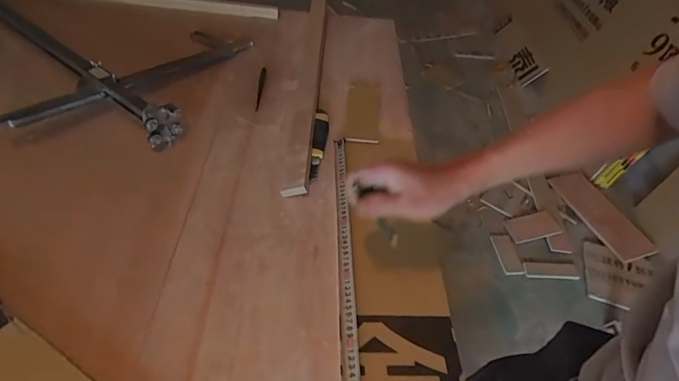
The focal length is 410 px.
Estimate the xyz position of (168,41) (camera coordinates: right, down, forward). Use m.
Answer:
(-0.407, -0.355, 0.982)

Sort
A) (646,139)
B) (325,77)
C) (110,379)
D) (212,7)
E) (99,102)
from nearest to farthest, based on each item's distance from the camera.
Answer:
(646,139)
(110,379)
(99,102)
(325,77)
(212,7)

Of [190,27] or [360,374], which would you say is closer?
[360,374]

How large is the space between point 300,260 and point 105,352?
26.9 centimetres

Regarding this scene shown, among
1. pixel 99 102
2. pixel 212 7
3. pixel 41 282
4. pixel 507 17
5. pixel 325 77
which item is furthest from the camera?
pixel 507 17

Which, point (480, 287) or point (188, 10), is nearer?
point (188, 10)

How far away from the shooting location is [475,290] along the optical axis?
147.5 centimetres

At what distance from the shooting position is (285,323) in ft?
1.822

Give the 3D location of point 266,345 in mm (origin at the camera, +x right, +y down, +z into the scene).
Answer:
(-95, 201, 537)

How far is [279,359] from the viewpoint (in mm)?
523

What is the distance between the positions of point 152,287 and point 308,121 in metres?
0.406

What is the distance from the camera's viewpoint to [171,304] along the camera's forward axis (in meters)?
0.564

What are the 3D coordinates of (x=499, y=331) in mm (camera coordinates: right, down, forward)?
(542, 480, 1400)

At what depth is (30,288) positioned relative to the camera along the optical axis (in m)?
0.548

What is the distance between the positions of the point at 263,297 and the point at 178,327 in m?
0.116

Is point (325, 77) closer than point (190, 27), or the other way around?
point (325, 77)

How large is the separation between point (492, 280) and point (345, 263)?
1.066m

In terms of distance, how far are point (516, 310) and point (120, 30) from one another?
145.0 cm

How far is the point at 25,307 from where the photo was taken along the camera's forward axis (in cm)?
52.1

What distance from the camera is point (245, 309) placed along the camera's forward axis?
1.865ft

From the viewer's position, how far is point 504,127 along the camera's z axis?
82.39 inches

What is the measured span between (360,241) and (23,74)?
2.396 feet

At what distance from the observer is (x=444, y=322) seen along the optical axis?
56.8 cm
